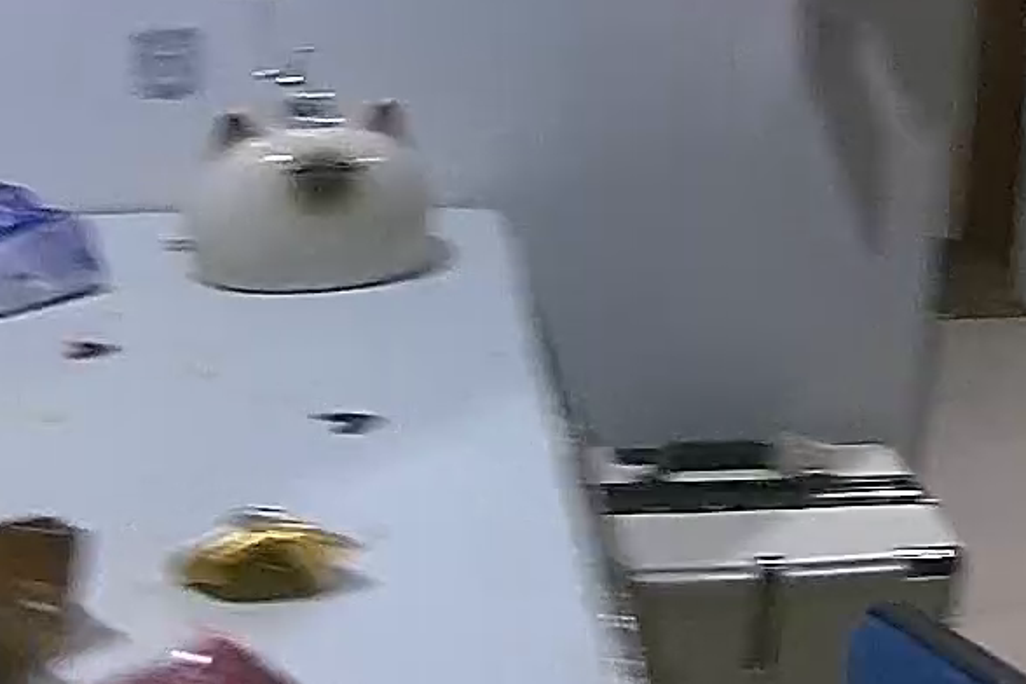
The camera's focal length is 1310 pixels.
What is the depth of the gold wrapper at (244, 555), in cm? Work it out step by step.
True size ≈ 7.0 cm
Edges: (184, 555), (351, 555)
Size in pixels = 351 − 184 = 167 px
Depth = focal length × true size / size in pixels = 1310 × 7.0 / 167 = 54.9 cm
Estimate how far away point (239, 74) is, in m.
1.061
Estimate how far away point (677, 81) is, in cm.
106.0
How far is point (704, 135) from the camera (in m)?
1.075
